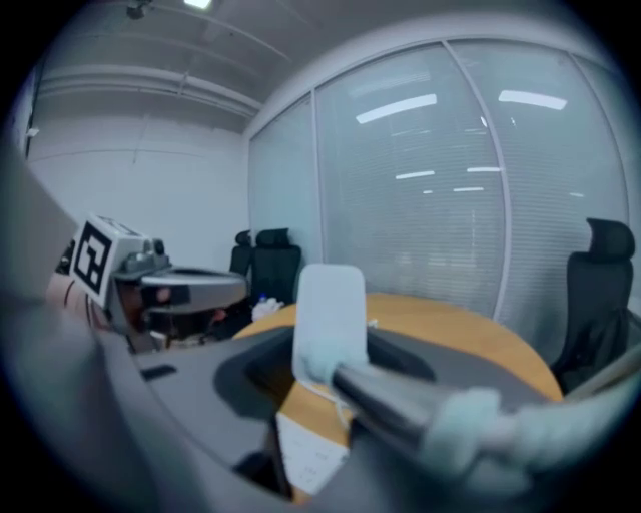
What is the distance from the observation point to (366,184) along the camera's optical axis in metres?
0.84

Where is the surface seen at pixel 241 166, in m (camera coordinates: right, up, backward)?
(-1.111, 1.153, -1.727)

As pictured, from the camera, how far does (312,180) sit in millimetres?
1074

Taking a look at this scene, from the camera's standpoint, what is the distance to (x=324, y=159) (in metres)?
0.98

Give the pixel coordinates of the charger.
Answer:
[328,306]

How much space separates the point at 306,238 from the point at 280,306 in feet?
1.85

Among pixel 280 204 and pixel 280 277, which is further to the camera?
pixel 280 204

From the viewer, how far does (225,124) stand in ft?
4.98

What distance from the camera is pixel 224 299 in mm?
125

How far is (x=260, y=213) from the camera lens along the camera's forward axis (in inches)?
60.91

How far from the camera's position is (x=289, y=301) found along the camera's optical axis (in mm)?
1136

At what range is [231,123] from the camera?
1580mm

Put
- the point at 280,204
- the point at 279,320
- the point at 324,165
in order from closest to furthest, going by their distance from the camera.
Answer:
the point at 279,320, the point at 324,165, the point at 280,204

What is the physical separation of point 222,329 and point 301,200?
1.16m

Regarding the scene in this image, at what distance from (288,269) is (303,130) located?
1162 mm

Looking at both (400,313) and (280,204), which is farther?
(280,204)

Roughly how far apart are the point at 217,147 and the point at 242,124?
0.60m

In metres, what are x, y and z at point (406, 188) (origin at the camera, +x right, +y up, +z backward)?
(0.432, 0.335, -0.706)
